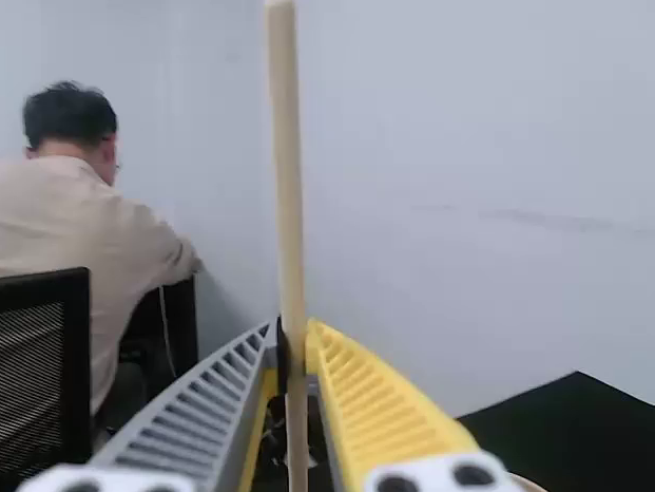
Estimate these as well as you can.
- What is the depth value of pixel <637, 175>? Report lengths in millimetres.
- 677 mm
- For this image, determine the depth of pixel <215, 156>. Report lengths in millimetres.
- 1639 mm
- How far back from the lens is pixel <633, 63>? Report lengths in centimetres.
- 65.7 cm
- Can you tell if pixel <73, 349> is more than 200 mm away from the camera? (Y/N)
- Y
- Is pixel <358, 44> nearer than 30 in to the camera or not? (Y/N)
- N
